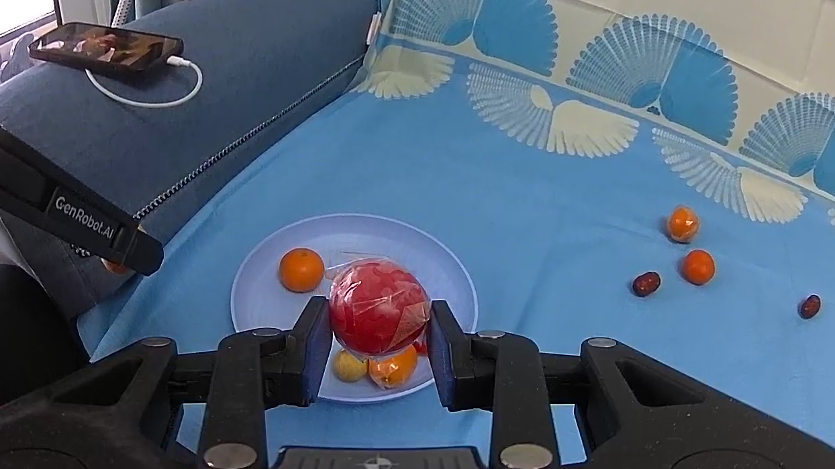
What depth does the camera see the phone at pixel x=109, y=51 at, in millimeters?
413
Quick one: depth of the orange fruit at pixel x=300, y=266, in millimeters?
410
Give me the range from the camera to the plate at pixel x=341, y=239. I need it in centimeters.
46.6
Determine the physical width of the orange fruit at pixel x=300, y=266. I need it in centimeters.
3.9
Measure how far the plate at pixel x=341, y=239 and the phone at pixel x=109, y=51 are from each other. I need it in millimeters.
287
